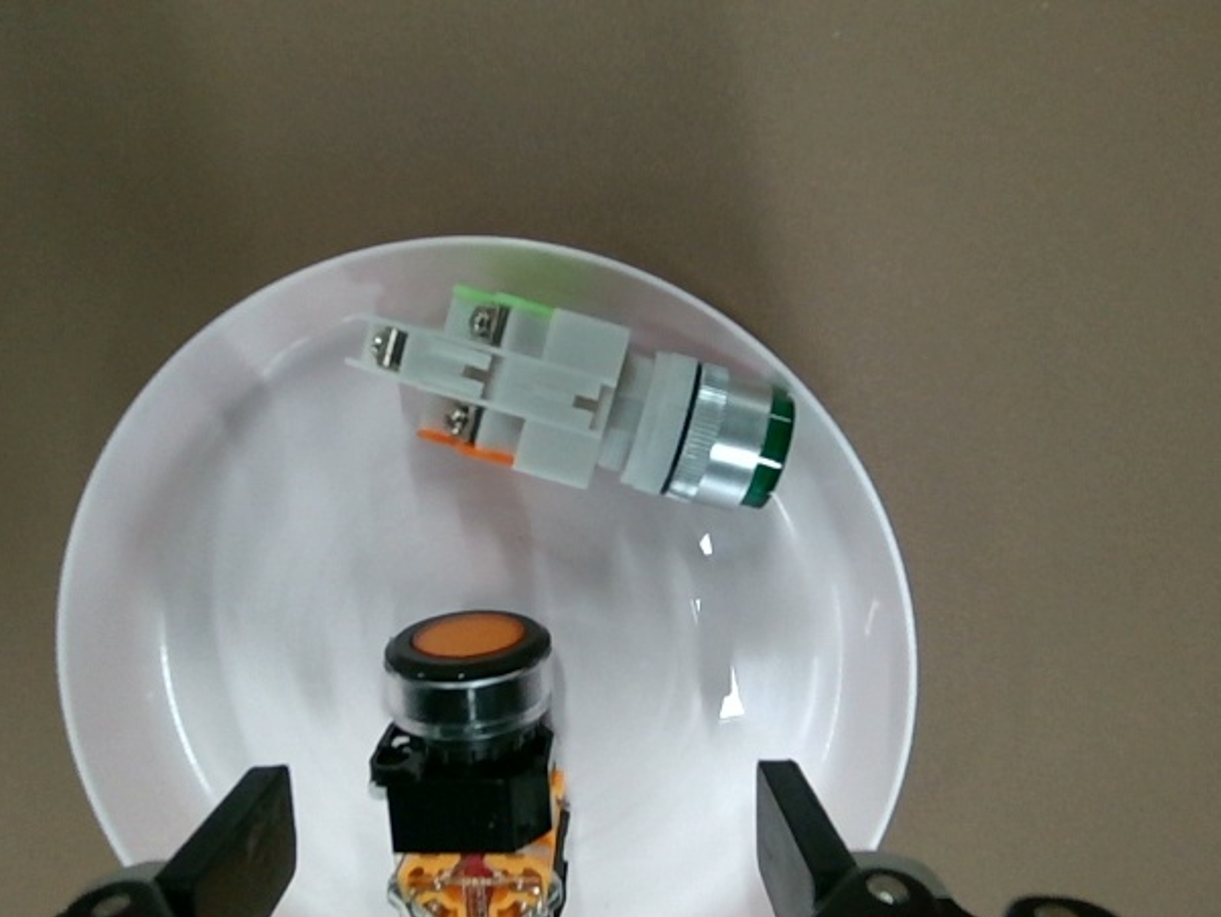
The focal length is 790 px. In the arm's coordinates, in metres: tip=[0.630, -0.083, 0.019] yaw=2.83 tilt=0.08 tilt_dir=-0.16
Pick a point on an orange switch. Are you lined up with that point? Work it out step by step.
Orange switch: at (469, 782)
Where the gripper would land: (525, 775)
Error right in the image ≈ -0.010 m
Error up in the image ≈ 0.003 m
Image right, in the arm's axes = (cos(yaw), sin(yaw)) = (cos(2.83), sin(2.83)) = (-0.952, 0.307)
Image up, in the arm's axes = (-sin(yaw), cos(yaw)) = (-0.307, -0.952)
Move = error right × image right + error up × image up = -0.010 × (-0.952, 0.307) + 0.003 × (-0.307, -0.952) = (0.009, -0.006) m
Target = tip + move = (0.630, -0.083) + (0.009, -0.006) = (0.639, -0.089) m
Distance to move = √(0.009² + (-0.006)²) = 0.011 m
Lined up (within 0.02 m)? 0.011 < 0.02, so yes
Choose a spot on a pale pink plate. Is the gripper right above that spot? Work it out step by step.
Pale pink plate: at (169, 447)
Where the gripper would land: (525, 775)
Error right in the image ≈ -0.079 m
Error up in the image ≈ 0.069 m
Image right, in the arm's axes = (cos(yaw), sin(yaw)) = (cos(2.83), sin(2.83)) = (-0.952, 0.307)
Image up, in the arm's axes = (-sin(yaw), cos(yaw)) = (-0.307, -0.952)
Move = error right × image right + error up × image up = -0.079 × (-0.952, 0.307) + 0.069 × (-0.307, -0.952) = (0.054, -0.090) m
Target = tip + move = (0.630, -0.083) + (0.054, -0.090) = (0.684, -0.173) m
Distance to move = √(0.054² + (-0.090)²) = 0.105 m
Lined up (within 0.02 m)? 0.105 ≥ 0.02, so no
